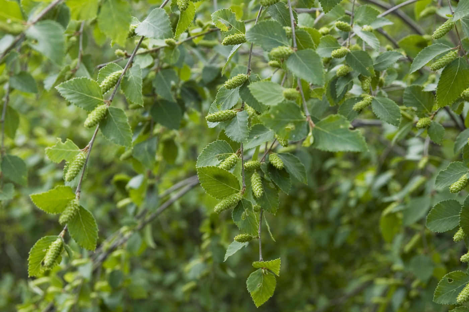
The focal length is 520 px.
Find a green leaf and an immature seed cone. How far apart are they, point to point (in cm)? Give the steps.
Green leaf: pixel (337, 135), depth ≈ 32.6 cm
Immature seed cone: pixel (221, 116), depth ≈ 36.5 cm
Difference in the image plane ≈ 7.5 cm
Depth difference = 36.5 − 32.6 = 3.9 cm
Total distance = √(difference in the image plane² + depth difference²) = √(7.5² + 3.9²) = 8.5 cm
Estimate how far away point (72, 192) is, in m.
0.37
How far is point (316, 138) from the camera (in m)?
0.33
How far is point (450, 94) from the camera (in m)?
0.40
